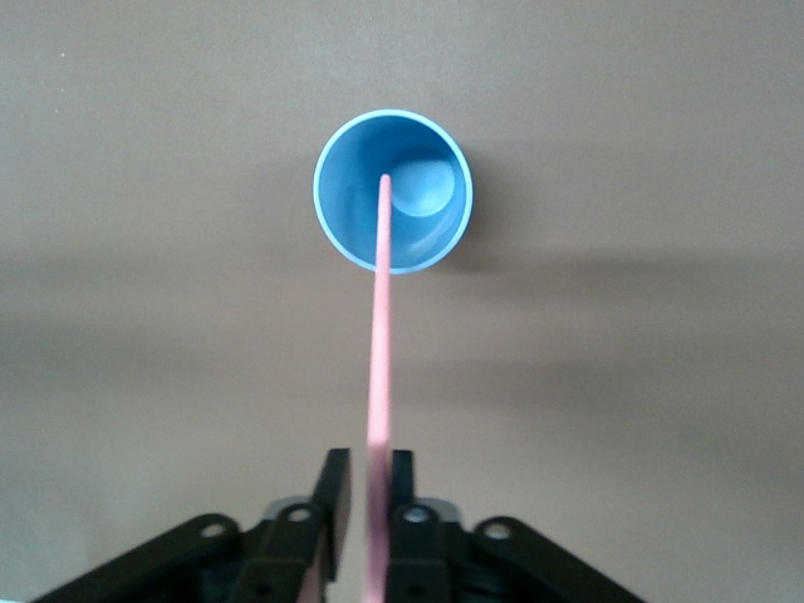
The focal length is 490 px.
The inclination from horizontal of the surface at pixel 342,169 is 78°.
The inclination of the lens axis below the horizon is 71°.
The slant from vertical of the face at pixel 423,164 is 85°.
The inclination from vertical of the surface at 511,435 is 90°.
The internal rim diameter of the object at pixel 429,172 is 7.1 cm.
